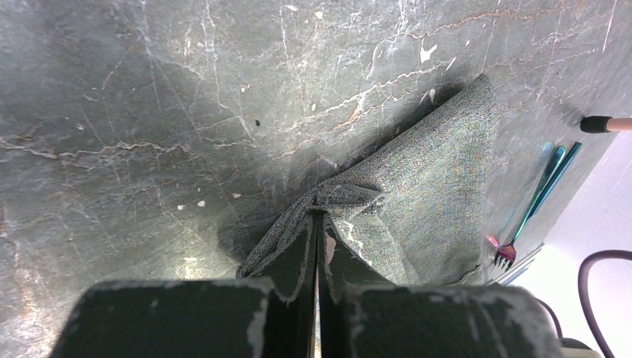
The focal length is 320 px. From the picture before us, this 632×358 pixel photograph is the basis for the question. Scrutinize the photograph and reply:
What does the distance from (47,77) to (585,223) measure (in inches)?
32.13

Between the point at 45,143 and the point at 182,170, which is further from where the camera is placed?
the point at 182,170

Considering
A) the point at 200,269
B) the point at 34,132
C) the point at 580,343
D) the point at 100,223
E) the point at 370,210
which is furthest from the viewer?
the point at 580,343

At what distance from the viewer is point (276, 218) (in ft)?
0.478

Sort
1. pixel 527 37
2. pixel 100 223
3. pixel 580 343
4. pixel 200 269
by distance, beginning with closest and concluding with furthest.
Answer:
pixel 100 223, pixel 200 269, pixel 527 37, pixel 580 343

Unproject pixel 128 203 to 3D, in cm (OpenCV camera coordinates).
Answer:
(-6.1, 0.7, 10.1)

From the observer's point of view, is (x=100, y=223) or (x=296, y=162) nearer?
(x=100, y=223)

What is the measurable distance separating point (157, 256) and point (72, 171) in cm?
4.4

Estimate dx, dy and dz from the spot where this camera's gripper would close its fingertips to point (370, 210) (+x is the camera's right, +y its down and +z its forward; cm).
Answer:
(2.8, -0.2, 2.1)

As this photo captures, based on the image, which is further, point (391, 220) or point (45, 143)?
point (391, 220)

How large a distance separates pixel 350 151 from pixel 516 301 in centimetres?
12.3

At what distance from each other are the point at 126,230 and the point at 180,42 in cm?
6.3

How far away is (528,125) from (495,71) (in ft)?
0.349

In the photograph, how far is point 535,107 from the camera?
0.261 m

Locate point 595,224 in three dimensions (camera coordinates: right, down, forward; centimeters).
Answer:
(53.2, 8.5, 61.9)

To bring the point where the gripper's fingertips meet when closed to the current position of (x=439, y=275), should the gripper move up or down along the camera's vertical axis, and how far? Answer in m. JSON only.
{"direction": "down", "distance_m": 0.070}

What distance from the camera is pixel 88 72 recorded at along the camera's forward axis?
7.8cm

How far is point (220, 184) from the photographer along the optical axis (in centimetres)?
11.8

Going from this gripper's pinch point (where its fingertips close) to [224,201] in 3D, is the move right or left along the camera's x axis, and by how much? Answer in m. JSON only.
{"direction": "left", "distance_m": 0.035}

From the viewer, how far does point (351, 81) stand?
0.130 metres

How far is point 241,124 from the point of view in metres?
0.111

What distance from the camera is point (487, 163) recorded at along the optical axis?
200mm

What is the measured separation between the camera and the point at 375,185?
6.38 inches

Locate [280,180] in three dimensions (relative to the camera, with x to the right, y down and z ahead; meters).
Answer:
(-0.017, 0.000, 0.135)

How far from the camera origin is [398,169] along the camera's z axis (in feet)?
0.538

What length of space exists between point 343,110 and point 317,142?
1.8 centimetres

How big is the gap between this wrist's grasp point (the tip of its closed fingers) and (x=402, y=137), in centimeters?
6.0
